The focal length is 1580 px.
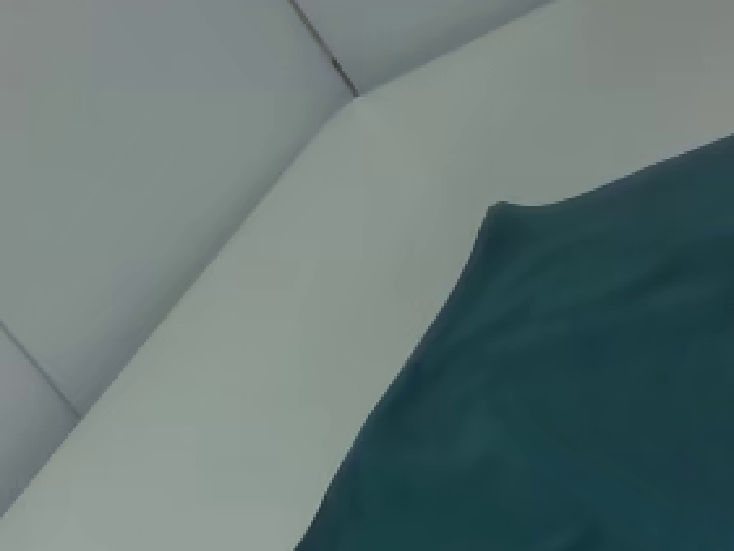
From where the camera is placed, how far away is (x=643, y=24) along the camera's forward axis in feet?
3.27

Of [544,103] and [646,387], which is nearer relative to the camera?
[646,387]

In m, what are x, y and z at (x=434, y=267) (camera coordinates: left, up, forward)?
(-0.037, 0.004, 0.888)

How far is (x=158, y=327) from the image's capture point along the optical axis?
1.14 meters

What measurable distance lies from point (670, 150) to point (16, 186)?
0.49 metres

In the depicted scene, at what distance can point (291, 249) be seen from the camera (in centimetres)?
109.0

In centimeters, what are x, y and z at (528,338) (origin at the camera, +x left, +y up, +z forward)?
(-7.3, -2.9, 72.9)

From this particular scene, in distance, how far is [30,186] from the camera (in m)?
1.11

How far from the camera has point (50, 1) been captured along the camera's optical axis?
1.15m

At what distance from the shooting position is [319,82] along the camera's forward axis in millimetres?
1309

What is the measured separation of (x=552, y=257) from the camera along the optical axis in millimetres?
783

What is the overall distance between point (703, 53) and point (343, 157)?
365mm

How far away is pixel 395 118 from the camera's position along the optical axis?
3.883ft

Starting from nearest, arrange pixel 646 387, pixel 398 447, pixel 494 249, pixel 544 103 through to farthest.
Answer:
pixel 646 387
pixel 398 447
pixel 494 249
pixel 544 103

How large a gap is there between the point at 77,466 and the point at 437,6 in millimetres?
458

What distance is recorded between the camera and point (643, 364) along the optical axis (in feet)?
2.13

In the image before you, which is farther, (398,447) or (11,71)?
(11,71)

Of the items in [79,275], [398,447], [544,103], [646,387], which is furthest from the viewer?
[79,275]

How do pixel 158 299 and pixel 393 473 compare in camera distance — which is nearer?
pixel 393 473

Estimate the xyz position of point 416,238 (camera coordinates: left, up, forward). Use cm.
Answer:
(-2.9, 2.1, 94.7)

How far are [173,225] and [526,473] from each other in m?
0.61

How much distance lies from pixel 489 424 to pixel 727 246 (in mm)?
122

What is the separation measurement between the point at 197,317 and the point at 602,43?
324 millimetres
